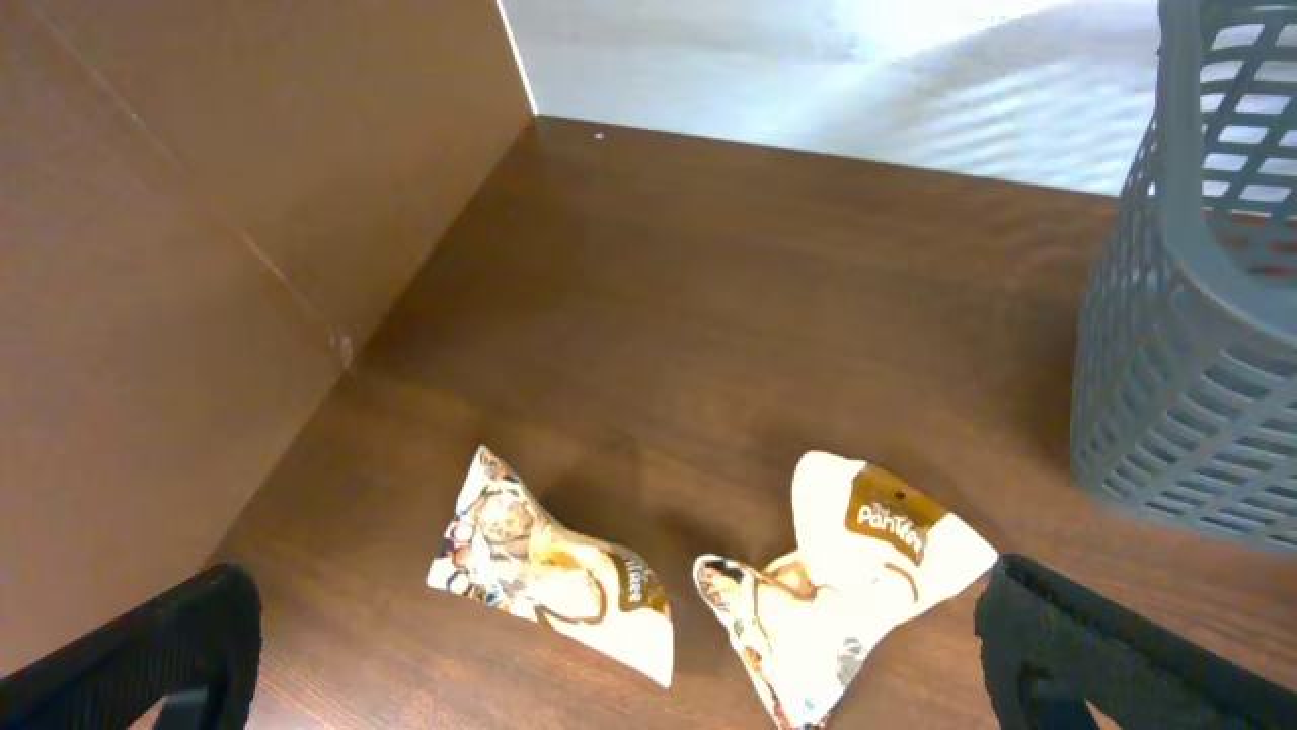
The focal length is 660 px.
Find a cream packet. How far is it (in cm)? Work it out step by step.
Position in the image: (548, 574)
Opposite edges: (454, 515), (668, 607)
Apparent size = sqrt((668 - 454)**2 + (607 - 515)**2) = 233 px
Actual size ~ 18.3 cm
Distance = focal length * actual size / apparent size = 660 * 18.3 / 233 = 51.8 cm
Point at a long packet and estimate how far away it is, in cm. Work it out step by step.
Position in the image: (888, 554)
Opposite edges: (742, 660), (918, 491)
Apparent size = sqrt((918 - 742)**2 + (660 - 491)**2) = 244 px
Actual size ~ 17.5 cm
Distance = focal length * actual size / apparent size = 660 * 17.5 / 244 = 47.3 cm
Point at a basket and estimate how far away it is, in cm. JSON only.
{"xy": [1186, 347], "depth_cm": 31.7}
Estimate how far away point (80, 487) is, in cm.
48.5
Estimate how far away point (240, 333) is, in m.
0.574
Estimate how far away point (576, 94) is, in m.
0.834
